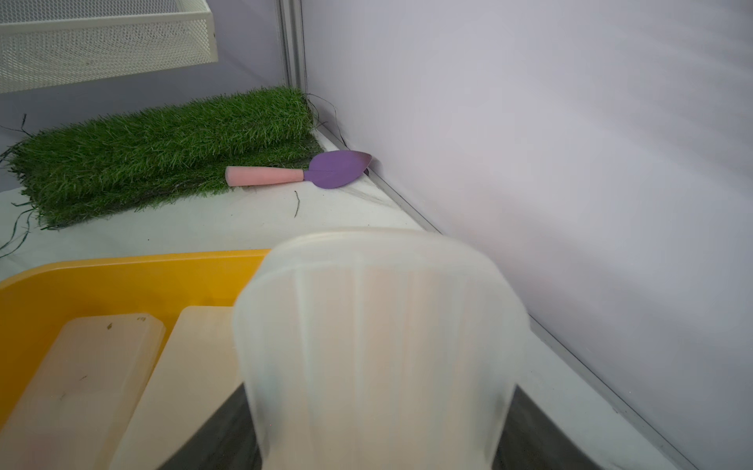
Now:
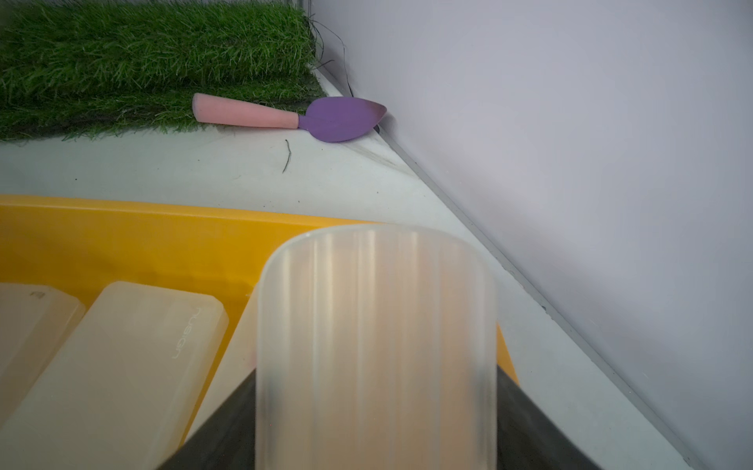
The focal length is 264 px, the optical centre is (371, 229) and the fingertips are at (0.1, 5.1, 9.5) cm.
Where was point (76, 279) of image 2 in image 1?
[161, 307]
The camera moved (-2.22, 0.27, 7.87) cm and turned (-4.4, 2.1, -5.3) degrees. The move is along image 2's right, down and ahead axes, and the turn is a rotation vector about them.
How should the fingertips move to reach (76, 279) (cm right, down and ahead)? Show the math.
Same point in image 1: (161, 307)
Lens distortion: small
Corrected for the turn = (161, 307) rotated by (4.4, -2.1, 5.3) degrees = (143, 267)
Disparity in x = 143 − 76 = 67 px
Pixels from centre = 143 − 371 = -228 px
Depth = (focal length × move right − pixels from centre × move ahead) ÷ disparity = (264 × (-2.22) − (-228) × 7.87) ÷ 67 = (-586.08 − (-1794.36)) ÷ 67 = 1208.28 ÷ 67 = 18.0 cm
Right of the camera ≈ -20.2 cm
Down from the camera ≈ 3.2 cm
From the fingertips = (right, down, depth) − fingertips = (-20.2, 3.2, 18.0) − (0.1, 5.1, 9.5) = (-20.3, -1.9, 8.5) cm
Would the fingertips close on that exact spot? no
